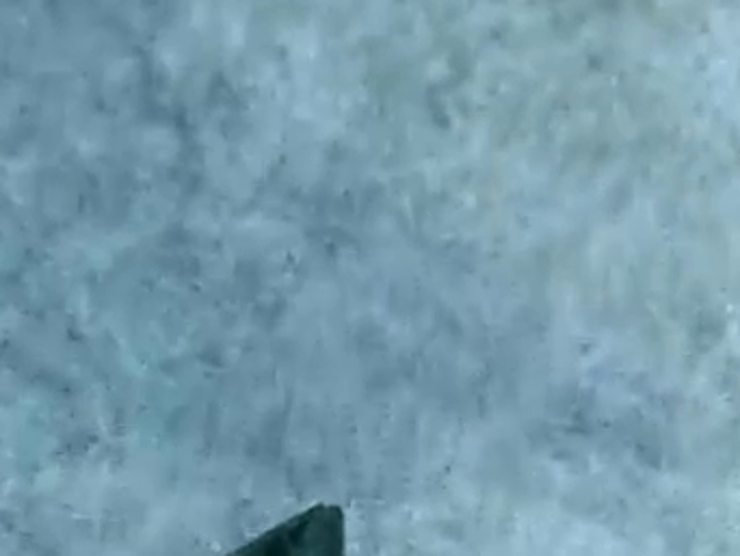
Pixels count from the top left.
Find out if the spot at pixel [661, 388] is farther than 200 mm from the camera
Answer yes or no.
no
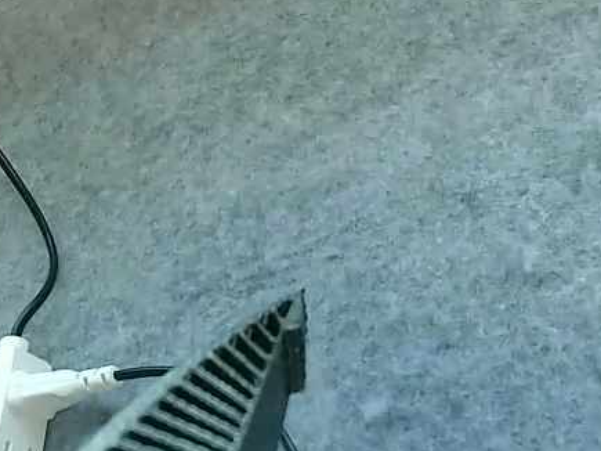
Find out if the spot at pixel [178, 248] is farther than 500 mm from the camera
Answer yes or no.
no
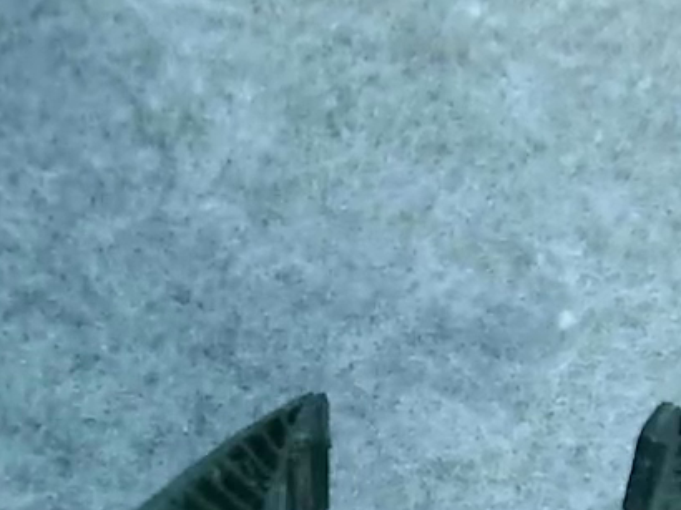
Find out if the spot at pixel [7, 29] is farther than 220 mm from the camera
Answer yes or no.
no
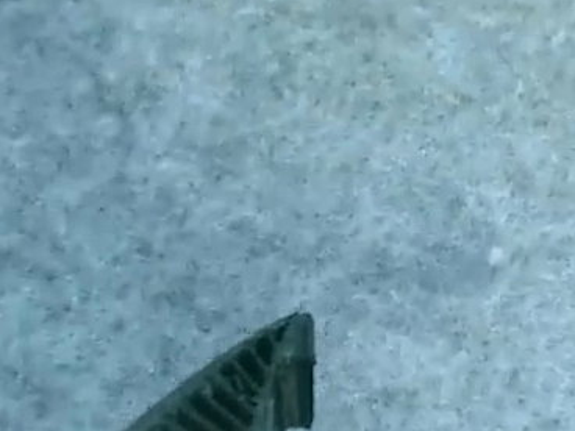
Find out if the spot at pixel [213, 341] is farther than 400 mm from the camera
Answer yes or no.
no
